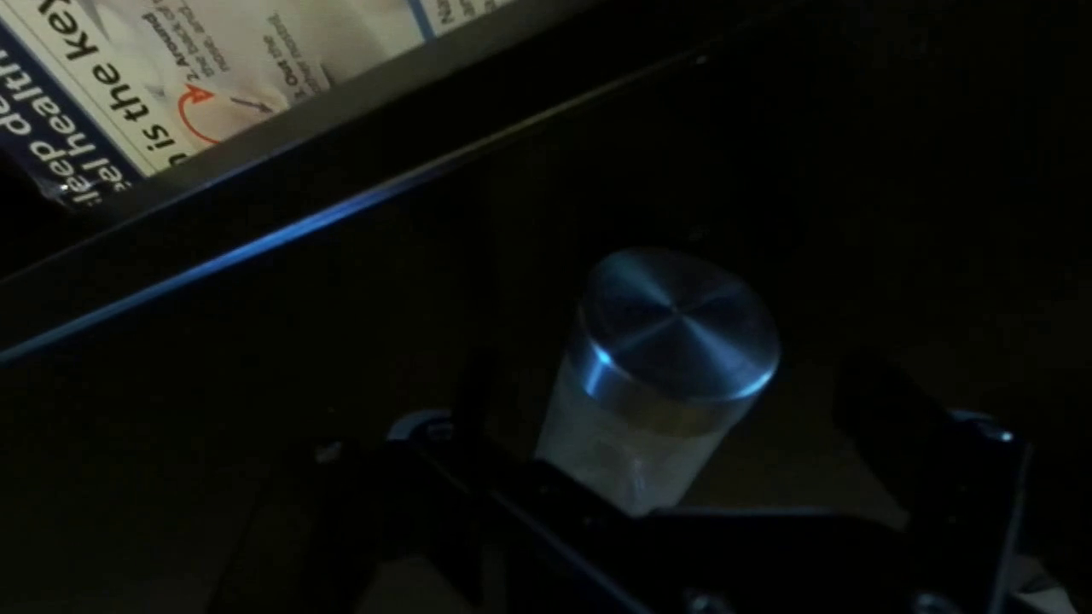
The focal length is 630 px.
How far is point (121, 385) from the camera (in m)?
0.17
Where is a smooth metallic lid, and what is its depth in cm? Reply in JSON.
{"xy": [676, 344], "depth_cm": 12.8}
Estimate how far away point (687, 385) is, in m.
0.12
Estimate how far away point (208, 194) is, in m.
0.13
